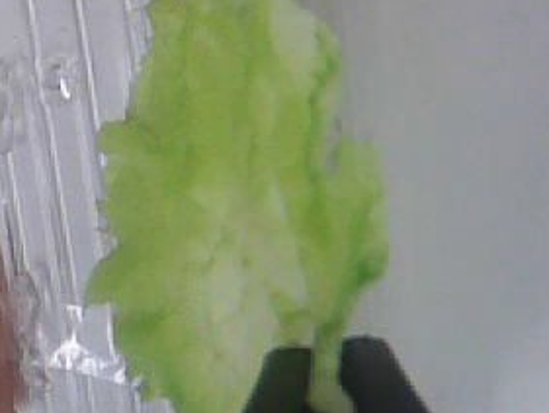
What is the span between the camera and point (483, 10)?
0.17 m

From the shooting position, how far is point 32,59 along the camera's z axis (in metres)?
0.20

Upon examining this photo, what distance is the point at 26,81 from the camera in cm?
20.4

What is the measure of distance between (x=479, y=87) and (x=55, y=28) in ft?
0.28

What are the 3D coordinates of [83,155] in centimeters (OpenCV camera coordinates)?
(-4.0, -1.1, 20.4)

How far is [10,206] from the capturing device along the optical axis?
214 mm

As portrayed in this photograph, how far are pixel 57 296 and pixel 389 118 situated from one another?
0.277 ft

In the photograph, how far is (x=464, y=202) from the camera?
178mm

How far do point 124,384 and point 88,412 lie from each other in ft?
0.04

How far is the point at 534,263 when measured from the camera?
0.18 meters

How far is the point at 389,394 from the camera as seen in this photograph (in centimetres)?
10.3

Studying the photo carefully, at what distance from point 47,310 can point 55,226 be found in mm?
19

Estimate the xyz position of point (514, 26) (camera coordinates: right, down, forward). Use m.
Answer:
(0.042, -0.031, 0.166)

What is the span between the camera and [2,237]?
0.21 m

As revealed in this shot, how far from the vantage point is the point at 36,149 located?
20.8 cm

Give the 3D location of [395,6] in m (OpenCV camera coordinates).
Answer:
(0.022, -0.036, 0.173)
